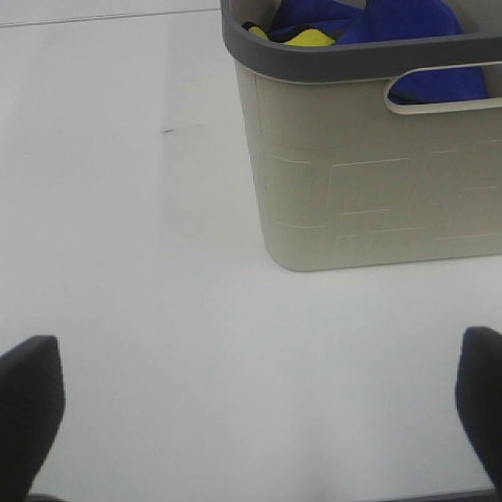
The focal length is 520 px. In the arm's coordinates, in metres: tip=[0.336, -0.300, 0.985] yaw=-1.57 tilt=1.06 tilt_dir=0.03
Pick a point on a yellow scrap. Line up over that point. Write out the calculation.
Yellow scrap: pixel (314, 36)
Spot straight below the gripper: below the picture
Gap right in the picture ≈ 0.055 m
Gap up in the picture ≈ 0.415 m
Picture right, in the arm's axes = (cos(yaw), sin(yaw)) = (cos(-1.57), sin(-1.57)) = (0.001, -1.000)
Picture up, in the arm's axes = (-sin(yaw), cos(yaw)) = (1.000, 0.001)
Move = gap right * picture right + gap up * picture up = 0.055 * (0.001, -1.000) + 0.415 * (1.000, 0.001) = (0.415, -0.055) m
Target = tip + move = (0.336, -0.300) + (0.415, -0.055) = (0.751, -0.355) m
Length of the move = sqrt(0.415^2 + (-0.055)^2) = 0.419 m
Lined up already (within 0.02 m)? 0.419 >= 0.02, so no
